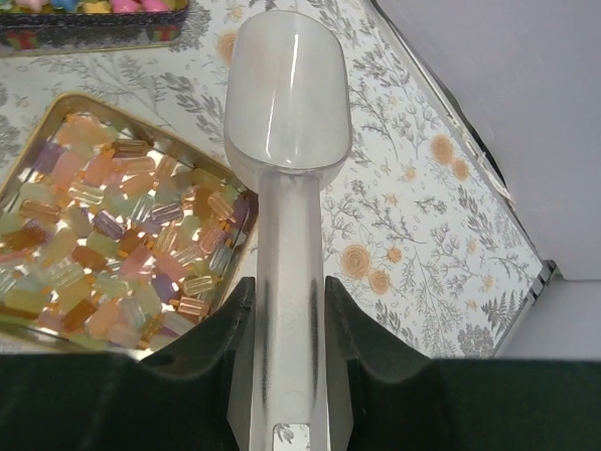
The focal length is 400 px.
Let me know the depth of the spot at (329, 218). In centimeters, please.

44.5 centimeters.

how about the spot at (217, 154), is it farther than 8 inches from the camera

Yes.

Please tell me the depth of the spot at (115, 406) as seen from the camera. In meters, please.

0.035 meters.

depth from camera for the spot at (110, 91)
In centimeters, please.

35.7 centimeters.

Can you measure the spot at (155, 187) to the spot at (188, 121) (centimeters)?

7.7 centimeters.

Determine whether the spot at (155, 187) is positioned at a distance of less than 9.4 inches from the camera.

No.

